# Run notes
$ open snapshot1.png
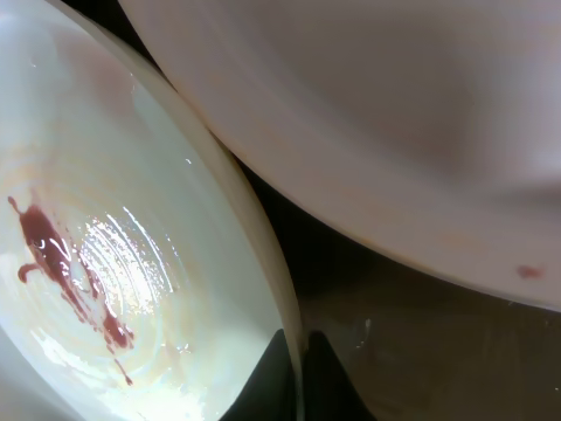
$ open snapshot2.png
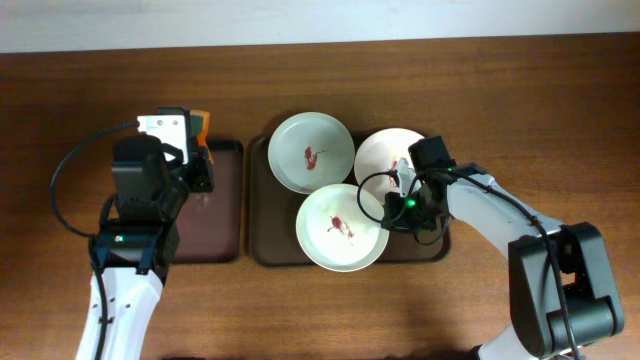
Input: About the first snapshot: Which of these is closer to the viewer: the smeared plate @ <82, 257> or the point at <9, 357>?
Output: The smeared plate @ <82, 257>.
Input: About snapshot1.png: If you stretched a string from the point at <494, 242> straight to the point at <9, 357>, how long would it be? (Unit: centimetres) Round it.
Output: 20 cm.
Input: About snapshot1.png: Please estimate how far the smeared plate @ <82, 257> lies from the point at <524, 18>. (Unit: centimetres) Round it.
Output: 14 cm.
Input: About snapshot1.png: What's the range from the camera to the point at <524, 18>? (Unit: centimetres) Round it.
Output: 6 cm.
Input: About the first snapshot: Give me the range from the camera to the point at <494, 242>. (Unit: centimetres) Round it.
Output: 7 cm.
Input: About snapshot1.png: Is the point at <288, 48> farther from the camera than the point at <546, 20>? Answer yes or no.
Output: Yes.
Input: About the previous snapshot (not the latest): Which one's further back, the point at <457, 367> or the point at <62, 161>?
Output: The point at <62, 161>.
